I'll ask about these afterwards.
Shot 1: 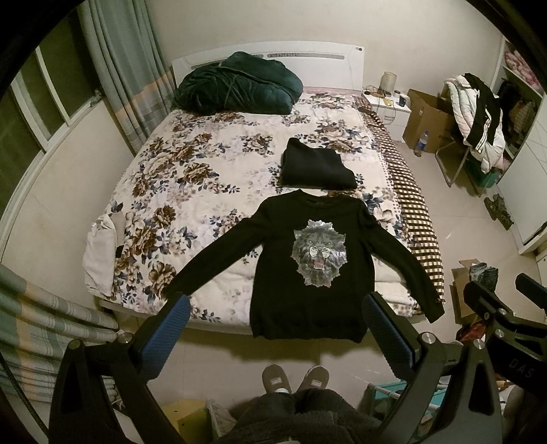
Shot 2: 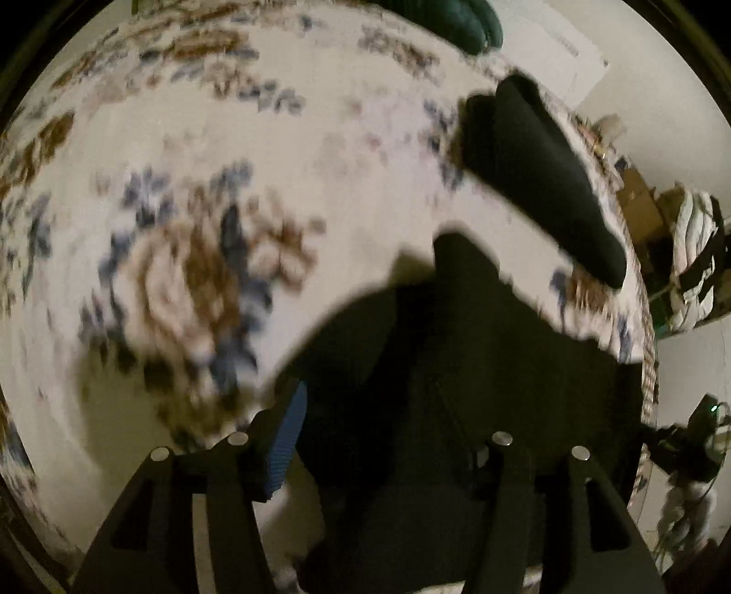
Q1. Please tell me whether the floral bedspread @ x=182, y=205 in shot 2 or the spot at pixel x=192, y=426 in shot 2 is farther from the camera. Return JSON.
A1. {"answer": "floral bedspread @ x=182, y=205 in shot 2"}

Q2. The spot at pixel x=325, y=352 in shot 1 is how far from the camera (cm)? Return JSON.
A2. {"answer_cm": 100.0}

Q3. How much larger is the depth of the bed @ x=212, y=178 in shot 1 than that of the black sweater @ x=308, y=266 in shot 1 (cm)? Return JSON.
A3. {"answer_cm": 25.9}

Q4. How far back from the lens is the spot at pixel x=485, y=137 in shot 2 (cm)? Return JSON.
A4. {"answer_cm": 28.2}

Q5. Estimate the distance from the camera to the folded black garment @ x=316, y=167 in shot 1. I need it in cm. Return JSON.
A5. {"answer_cm": 91.0}

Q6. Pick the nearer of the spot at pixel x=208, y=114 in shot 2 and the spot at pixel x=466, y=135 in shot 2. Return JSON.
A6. {"answer": "spot at pixel x=208, y=114 in shot 2"}

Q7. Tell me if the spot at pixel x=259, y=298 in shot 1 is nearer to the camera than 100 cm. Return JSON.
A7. {"answer": true}

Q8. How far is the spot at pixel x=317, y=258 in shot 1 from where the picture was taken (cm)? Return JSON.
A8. {"answer_cm": 76.4}

